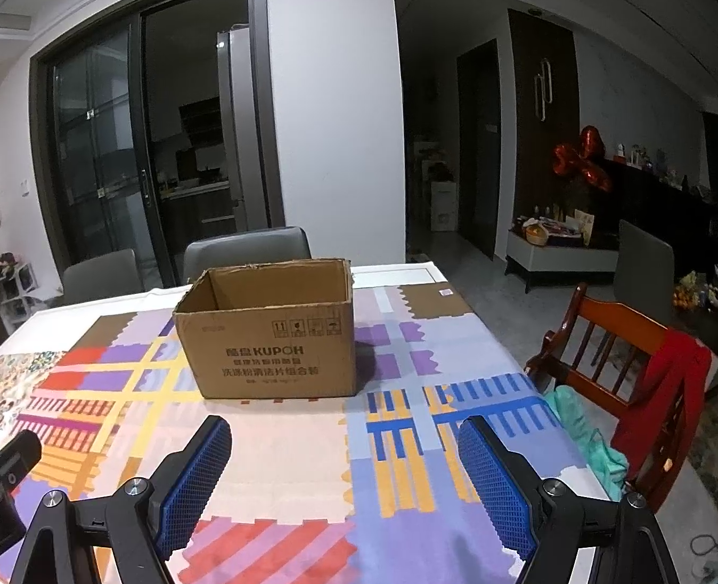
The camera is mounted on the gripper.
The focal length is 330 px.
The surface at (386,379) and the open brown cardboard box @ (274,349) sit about 18 centimeters from each other.
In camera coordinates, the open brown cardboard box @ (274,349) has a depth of 40 centimeters.
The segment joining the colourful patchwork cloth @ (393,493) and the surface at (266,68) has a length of 163 centimeters.
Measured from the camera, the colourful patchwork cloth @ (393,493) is 30 centimeters away.
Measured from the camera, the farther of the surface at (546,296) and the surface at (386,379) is the surface at (546,296).
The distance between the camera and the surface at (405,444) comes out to 37 centimeters.
